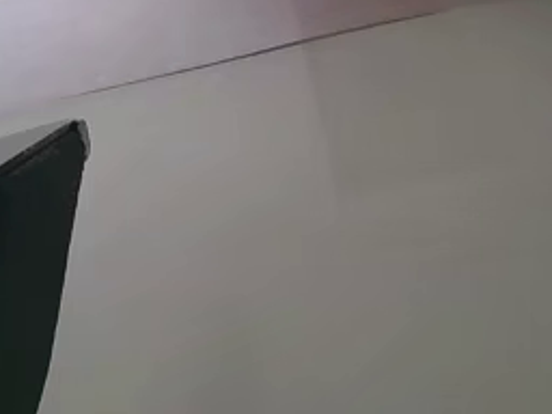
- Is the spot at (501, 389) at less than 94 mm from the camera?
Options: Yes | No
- No
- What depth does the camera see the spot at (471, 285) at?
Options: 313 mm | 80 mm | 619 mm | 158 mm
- 158 mm
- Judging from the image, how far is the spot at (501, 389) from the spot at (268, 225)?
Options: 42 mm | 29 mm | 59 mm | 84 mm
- 59 mm
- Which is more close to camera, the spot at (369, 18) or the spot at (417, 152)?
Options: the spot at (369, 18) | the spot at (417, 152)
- the spot at (417, 152)
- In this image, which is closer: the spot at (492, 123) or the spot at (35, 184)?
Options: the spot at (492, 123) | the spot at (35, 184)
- the spot at (35, 184)
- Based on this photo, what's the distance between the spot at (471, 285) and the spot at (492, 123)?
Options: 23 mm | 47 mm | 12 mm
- 47 mm
